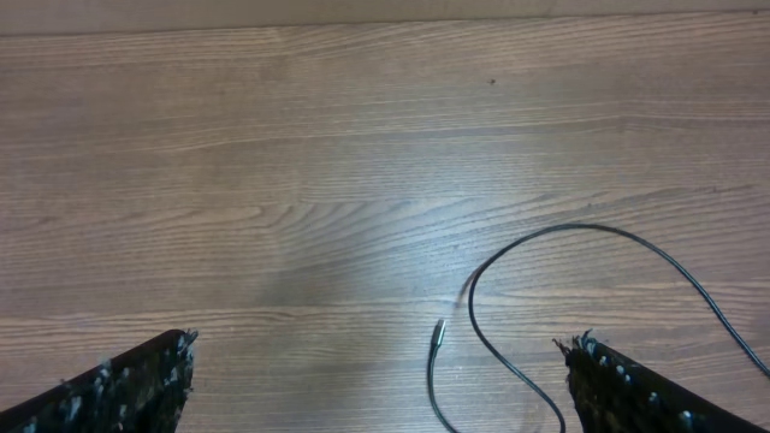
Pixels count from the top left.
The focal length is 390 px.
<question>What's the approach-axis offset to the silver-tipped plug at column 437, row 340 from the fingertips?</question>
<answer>about 11.0in</answer>
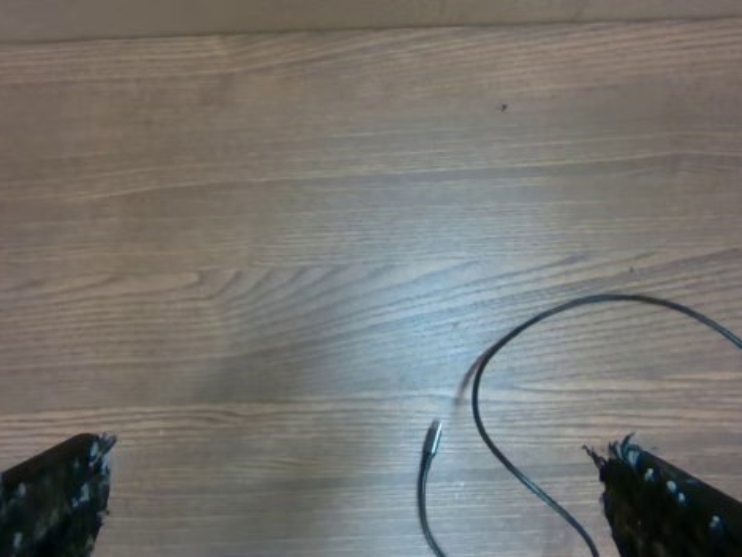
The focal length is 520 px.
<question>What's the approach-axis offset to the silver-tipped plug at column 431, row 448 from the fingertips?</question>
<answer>about 11.0in</answer>
